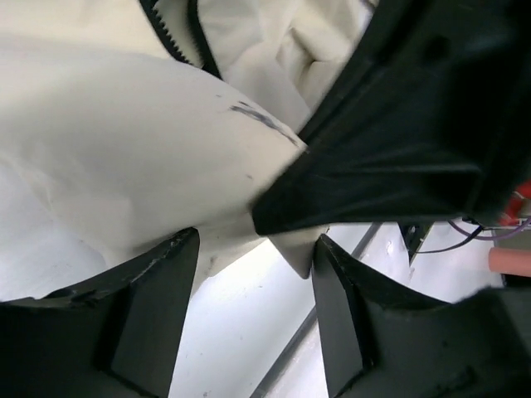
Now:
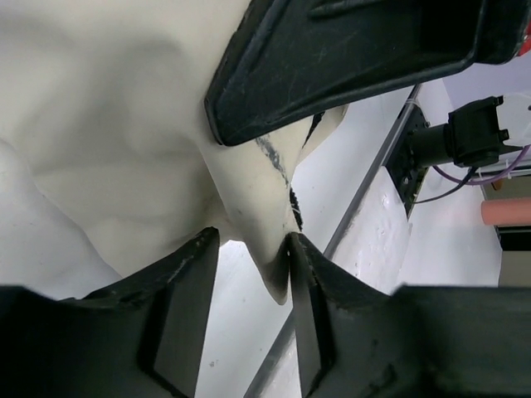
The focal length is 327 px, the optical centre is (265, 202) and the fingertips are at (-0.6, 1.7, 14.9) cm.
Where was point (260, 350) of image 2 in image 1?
[250, 384]
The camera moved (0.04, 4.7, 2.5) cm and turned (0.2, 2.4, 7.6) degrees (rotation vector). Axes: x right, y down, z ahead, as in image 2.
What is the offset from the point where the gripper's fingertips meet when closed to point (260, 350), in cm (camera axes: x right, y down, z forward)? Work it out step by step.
Match in image 1: (250, 384)
Lens distortion: small
With the camera's turn undone = (250, 384) rotated by (-0.2, -2.4, -7.6) degrees = (261, 387)
Disparity in y = 387 − 350 = 37 px
Pixels from centre = 387 − 202 = 185 px
Depth = (focal length × move down − pixels from centre × move ahead) ÷ disparity = (327 × 4.7 − 185 × 2.5) ÷ 37 = (1536.9 − 462.5) ÷ 37 = 1074.4 ÷ 37 = 29.0 cm
Right of the camera = (x − centre x) × depth ÷ focal length = (260 − 265) × 29.0 ÷ 327 = -0.4 cm
Down from the camera = (y − centre y) × depth ÷ focal length = (350 − 202) × 29.0 ÷ 327 = 13.1 cm
Offset = (right, down, depth) − fingertips = (-0.4, 13.1, 29.0) − (-0.6, 1.7, 14.9) = (0.2, 11.4, 14.1) cm
Would closing now pinch that exact spot? no
